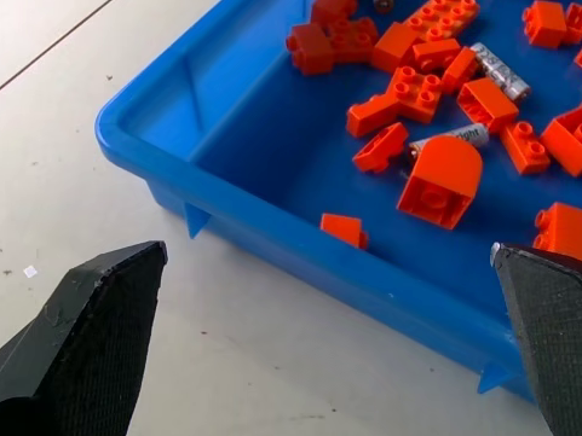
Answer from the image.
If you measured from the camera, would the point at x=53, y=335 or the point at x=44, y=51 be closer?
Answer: The point at x=53, y=335
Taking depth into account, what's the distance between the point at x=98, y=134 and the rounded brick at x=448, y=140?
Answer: Approx. 0.157 meters
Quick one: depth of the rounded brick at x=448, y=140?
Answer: Approx. 0.229 meters
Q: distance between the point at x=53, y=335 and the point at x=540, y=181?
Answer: Approx. 0.258 meters
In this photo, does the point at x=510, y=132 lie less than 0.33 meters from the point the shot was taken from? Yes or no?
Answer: Yes
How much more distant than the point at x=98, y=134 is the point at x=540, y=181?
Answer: Approx. 0.066 meters
